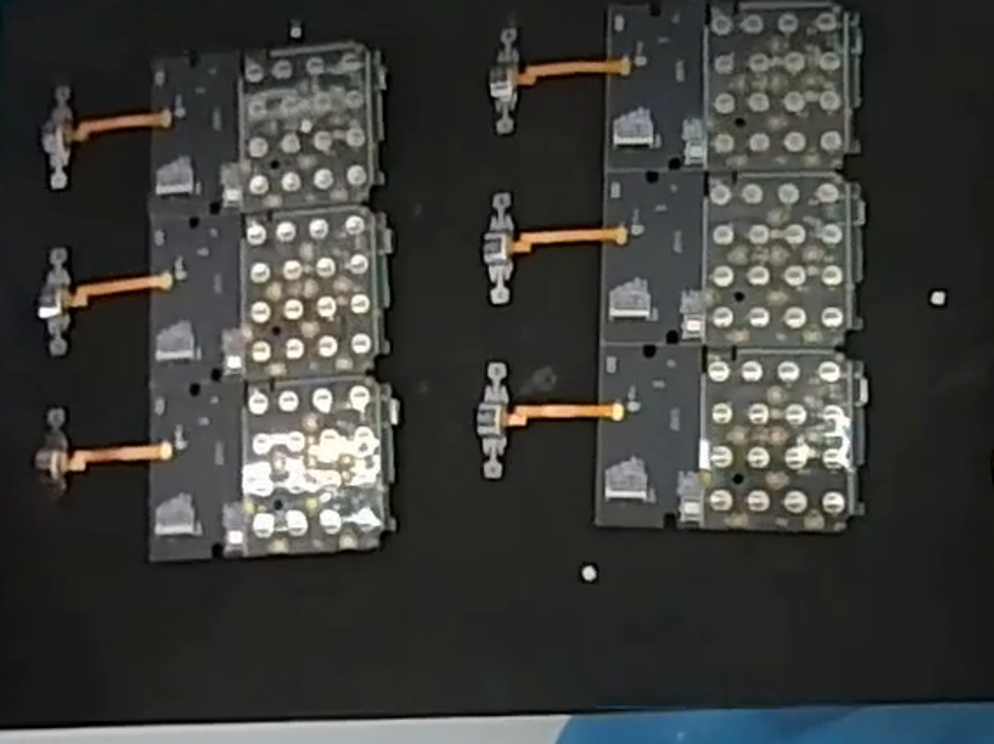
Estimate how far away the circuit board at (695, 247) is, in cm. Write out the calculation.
Edges: (481, 254), (862, 264)
Real size ≈ 11.9 cm
Apparent size = √((862 - 481)² + (264 - 254)²) = 381 px
Focal length ≈ 1100 px
Distance = focal length × real size / apparent size = 1100 × 11.9 / 381 = 34.4 cm
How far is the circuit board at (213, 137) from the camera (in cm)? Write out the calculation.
Edges: (42, 145), (382, 120)
Real size ≈ 11.4 cm
Apparent size = √((382 - 42)² + (145 - 120)²) = 341 px
Distance = focal length × real size / apparent size = 1100 × 11.4 / 341 = 36.8 cm
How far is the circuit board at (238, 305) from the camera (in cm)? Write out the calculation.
Edges: (38, 305), (389, 289)
Real size ≈ 11.4 cm
Apparent size = √((389 - 38)² + (305 - 289)²) = 351 px
Distance = focal length × real size / apparent size = 1100 × 11.4 / 351 = 35.7 cm
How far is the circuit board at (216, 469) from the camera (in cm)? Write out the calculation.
Edges: (37, 469), (394, 453)
Real size ≈ 11.4 cm
Apparent size = √((394 - 37)² + (469 - 453)²) = 357 px
Distance = focal length × real size / apparent size = 1100 × 11.4 / 357 = 35.1 cm
